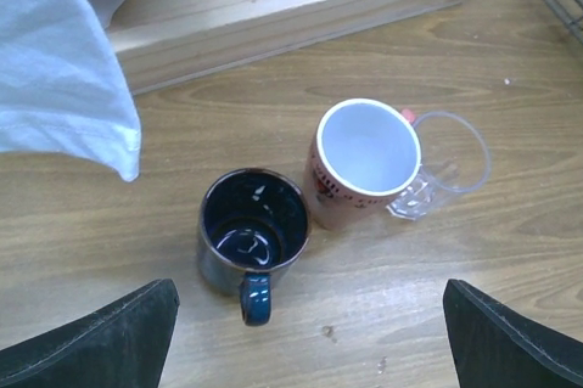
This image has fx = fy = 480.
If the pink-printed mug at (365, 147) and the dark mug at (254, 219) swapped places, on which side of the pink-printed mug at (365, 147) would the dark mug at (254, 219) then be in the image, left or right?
right
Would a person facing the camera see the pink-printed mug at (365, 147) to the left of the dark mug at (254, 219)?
yes
